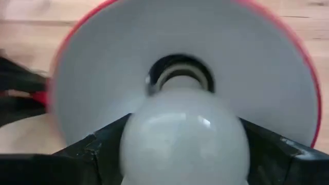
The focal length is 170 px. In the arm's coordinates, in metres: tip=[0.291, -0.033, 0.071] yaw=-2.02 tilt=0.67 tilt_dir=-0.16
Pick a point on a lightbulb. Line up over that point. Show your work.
Lightbulb: at (182, 138)
Spot straight below the gripper: (184, 123)
Gap right in the picture ≈ 0.004 m
Gap up in the picture ≈ -0.011 m
Picture right, in the arm's axes = (cos(yaw), sin(yaw)) = (cos(-2.02), sin(-2.02)) = (-0.434, -0.901)
Picture up, in the arm's axes = (-sin(yaw), cos(yaw)) = (0.901, -0.434)
Move = gap right · picture right + gap up · picture up = 0.004 · (-0.434, -0.901) + (-0.011) · (0.901, -0.434) = (-0.012, 0.001) m
Target = tip + move = (0.291, -0.033) + (-0.012, 0.001) = (0.279, -0.032) m
Length of the move = √((-0.012)² + 0.001²) = 0.012 m
Lined up to begin with (within 0.02 m)? 0.012 < 0.02, so yes
